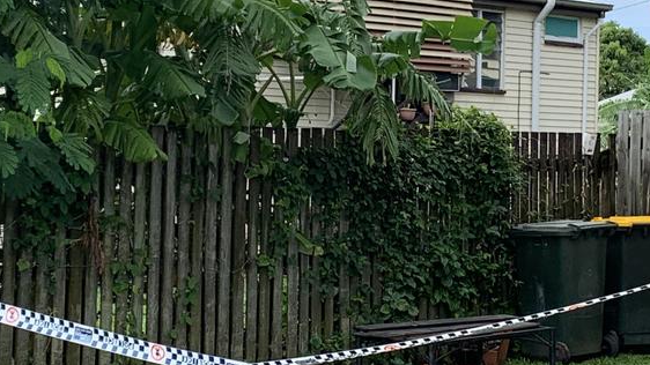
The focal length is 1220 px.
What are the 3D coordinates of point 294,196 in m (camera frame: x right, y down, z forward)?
(-0.24, 0.11, 9.65)

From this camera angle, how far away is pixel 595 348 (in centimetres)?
1102

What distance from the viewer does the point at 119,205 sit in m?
8.88

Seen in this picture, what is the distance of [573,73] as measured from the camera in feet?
81.0

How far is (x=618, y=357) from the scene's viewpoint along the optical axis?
11082 millimetres

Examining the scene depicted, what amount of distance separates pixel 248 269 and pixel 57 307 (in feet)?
5.13

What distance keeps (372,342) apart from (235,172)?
1.69 m

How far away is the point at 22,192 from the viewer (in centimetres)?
759

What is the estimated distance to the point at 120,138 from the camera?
27.4ft

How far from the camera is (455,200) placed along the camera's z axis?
35.4ft

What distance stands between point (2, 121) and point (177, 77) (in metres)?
1.31

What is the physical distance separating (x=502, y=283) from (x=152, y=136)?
3.89m

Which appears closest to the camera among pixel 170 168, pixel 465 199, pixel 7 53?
pixel 7 53

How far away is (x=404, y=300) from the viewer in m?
10.3

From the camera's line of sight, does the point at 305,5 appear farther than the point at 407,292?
No

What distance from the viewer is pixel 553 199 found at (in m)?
12.0

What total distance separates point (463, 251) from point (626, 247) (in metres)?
1.64

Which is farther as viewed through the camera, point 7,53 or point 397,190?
point 397,190

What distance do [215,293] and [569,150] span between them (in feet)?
14.7

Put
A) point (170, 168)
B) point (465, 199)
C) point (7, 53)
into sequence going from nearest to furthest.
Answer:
point (7, 53) → point (170, 168) → point (465, 199)

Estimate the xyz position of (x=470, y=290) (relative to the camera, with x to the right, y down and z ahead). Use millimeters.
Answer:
(1291, 959, 10782)

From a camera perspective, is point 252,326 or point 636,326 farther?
point 636,326

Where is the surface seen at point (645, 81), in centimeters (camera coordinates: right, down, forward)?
(714, -225, 2665)
